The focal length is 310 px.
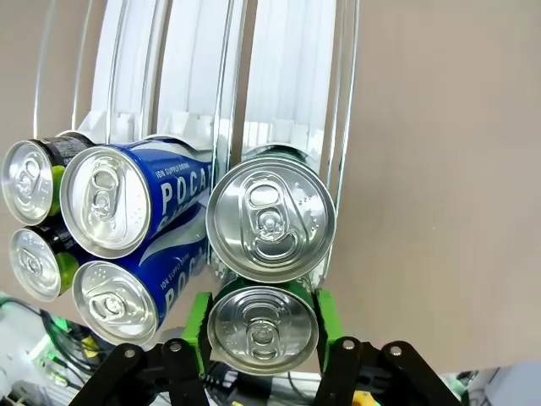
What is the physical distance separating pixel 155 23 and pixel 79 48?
0.092 metres

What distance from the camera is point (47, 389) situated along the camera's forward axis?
22.99 inches

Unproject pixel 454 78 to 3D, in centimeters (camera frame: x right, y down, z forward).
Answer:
(16.5, -11.9, 22.5)

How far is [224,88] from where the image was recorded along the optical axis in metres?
0.237

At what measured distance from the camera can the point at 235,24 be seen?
0.730ft

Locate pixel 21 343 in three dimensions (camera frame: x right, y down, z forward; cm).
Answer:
(-48.8, 25.9, 41.6)

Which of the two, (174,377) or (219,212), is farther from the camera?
(219,212)

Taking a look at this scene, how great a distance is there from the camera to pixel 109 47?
0.752 ft

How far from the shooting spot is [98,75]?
23.6 centimetres

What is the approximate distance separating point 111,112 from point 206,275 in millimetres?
177

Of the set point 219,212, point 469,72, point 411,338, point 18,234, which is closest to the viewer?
point 219,212

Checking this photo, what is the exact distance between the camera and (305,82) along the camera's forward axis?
0.232 meters

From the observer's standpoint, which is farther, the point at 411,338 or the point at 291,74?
the point at 411,338

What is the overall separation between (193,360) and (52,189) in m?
0.124

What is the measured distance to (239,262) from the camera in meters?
0.116

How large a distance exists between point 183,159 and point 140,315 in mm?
89

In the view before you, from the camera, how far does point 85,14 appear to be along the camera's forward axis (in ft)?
0.742

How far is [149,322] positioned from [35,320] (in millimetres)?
571

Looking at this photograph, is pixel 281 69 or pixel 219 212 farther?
pixel 281 69

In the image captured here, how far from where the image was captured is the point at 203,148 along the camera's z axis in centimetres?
23.4

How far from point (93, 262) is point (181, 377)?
0.256 ft

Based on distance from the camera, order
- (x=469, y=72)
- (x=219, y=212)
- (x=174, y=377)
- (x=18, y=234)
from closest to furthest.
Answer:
(x=174, y=377)
(x=219, y=212)
(x=18, y=234)
(x=469, y=72)

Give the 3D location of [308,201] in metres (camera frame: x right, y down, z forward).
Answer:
(0.013, -0.003, 0.108)
